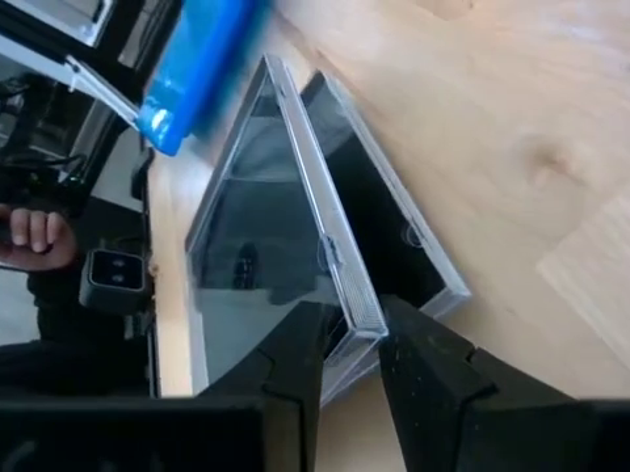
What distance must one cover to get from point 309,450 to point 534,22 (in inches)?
6.63

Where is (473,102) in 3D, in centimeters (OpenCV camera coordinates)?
(6.2, -5.3, 17.0)

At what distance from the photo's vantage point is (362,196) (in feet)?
0.590

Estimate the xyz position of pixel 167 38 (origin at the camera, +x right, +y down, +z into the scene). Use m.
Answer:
(-0.215, -0.288, 0.619)

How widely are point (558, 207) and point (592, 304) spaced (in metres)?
0.031

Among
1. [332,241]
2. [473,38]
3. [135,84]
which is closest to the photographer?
[332,241]

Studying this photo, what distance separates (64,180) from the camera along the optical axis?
72.4 centimetres

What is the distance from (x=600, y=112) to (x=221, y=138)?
0.280 meters

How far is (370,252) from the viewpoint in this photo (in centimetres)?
16.4

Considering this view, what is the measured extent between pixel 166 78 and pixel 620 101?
0.370 meters

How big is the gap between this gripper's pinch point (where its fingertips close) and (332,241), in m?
0.023

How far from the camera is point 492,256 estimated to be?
143mm

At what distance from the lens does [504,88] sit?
6.33 inches

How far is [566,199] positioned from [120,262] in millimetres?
332

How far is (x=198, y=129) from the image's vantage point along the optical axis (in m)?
0.403

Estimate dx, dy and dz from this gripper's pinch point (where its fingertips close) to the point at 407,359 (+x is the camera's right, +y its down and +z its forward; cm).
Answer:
(0.9, 0.5, -2.7)

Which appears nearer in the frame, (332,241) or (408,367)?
(408,367)

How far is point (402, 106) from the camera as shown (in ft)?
0.656

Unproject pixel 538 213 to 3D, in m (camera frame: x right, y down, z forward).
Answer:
(0.071, -0.007, 0.136)

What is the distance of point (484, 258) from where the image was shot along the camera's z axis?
0.474 feet

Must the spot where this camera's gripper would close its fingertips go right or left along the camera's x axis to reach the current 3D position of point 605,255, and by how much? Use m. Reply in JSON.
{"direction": "right", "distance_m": 0.071}

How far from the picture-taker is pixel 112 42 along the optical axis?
64.1 cm

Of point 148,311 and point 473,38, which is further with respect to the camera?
point 148,311

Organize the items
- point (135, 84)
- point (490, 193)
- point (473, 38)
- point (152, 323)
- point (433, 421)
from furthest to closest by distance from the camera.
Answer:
point (135, 84), point (152, 323), point (473, 38), point (490, 193), point (433, 421)

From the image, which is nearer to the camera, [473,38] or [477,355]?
[477,355]

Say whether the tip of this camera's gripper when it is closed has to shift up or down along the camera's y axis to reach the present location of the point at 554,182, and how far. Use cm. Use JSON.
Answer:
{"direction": "up", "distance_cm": 3.6}

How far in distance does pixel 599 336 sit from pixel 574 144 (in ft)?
0.195
